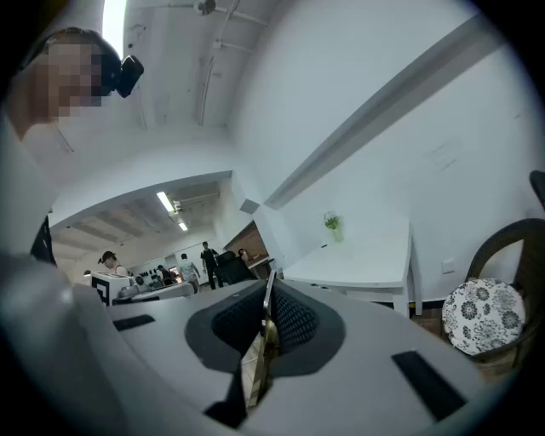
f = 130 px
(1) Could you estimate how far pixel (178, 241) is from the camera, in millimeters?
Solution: 5181
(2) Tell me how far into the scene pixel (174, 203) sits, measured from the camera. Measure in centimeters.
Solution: 333.3
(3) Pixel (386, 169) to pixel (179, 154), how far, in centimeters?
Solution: 244.6
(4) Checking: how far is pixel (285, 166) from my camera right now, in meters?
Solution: 1.204
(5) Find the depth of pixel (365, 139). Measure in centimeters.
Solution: 69.3
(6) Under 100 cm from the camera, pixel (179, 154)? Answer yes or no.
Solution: No.
